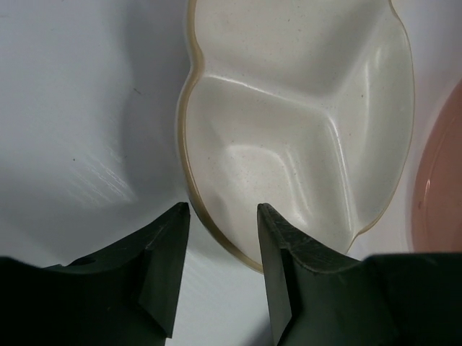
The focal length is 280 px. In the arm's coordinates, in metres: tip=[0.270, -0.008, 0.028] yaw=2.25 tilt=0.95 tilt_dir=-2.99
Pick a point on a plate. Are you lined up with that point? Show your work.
Plate: pixel (296, 109)
Going straight down, the gripper lands at: (209, 203)
Gap right in the image ≈ 0.068 m
Gap up in the image ≈ 0.056 m
Image right, in the arm's axes = (cos(yaw), sin(yaw)) = (cos(2.25), sin(2.25)) = (-0.628, 0.778)
Image up, in the arm's axes = (-sin(yaw), cos(yaw)) = (-0.778, -0.628)
Move = gap right · image right + gap up · image up = 0.068 · (-0.628, 0.778) + 0.056 · (-0.778, -0.628) = (-0.086, 0.018) m
Goal = tip + move = (0.270, -0.008) + (-0.086, 0.018) = (0.184, 0.010) m
Distance to move = √((-0.086)² + 0.018²) = 0.088 m
Lined up (within 0.02 m)? 0.088 ≥ 0.02, so no
